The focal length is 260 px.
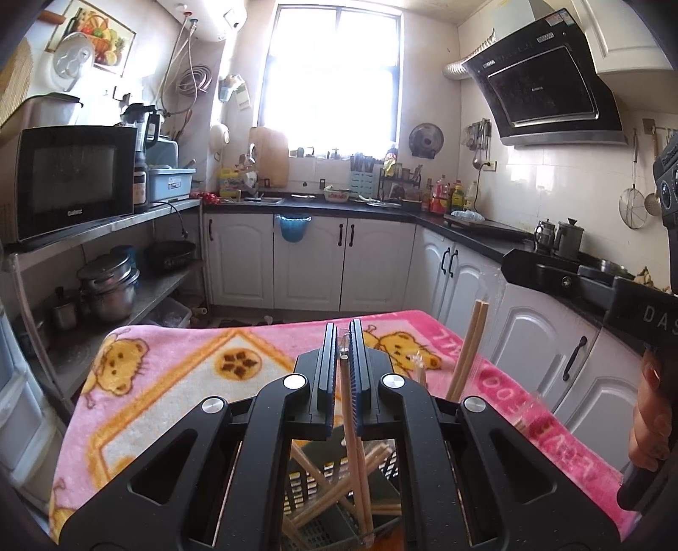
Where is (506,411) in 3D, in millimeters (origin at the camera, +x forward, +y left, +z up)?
(333, -290, -244)

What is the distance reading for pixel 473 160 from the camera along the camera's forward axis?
5.433 feet

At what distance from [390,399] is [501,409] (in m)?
0.43

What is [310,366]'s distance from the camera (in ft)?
0.30

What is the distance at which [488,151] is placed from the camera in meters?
1.49

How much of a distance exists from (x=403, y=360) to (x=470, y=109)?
2089 mm

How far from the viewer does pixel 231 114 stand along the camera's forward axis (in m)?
1.61

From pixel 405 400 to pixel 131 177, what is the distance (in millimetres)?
818

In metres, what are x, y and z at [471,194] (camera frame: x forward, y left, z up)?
(1.589, -0.921, 0.526)

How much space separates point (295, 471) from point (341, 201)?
1684 mm

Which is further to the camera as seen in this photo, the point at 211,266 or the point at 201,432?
the point at 211,266

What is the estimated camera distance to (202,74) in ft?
3.81

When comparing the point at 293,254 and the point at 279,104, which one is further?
the point at 279,104

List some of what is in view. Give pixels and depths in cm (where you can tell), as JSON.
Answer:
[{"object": "wooden chopstick", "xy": [349, 419]}, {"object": "slotted utensil basket", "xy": [313, 487], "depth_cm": 17.3}]

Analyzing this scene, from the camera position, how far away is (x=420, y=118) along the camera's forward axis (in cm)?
176.5

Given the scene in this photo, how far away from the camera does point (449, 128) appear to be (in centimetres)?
178.7

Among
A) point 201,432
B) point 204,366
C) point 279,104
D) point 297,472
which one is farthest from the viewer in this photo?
point 279,104

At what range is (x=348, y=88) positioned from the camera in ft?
5.79
